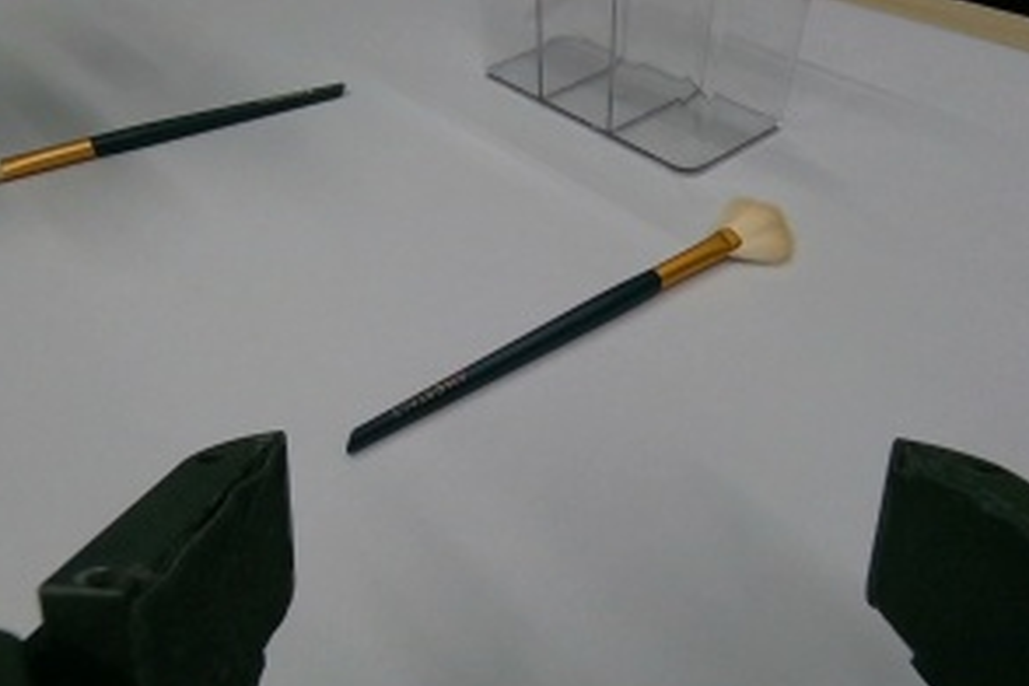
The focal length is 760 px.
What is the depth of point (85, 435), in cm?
21.7
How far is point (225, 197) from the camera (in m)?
0.296
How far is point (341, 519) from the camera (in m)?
0.192
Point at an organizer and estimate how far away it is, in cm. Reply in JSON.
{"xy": [659, 68], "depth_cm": 26.7}
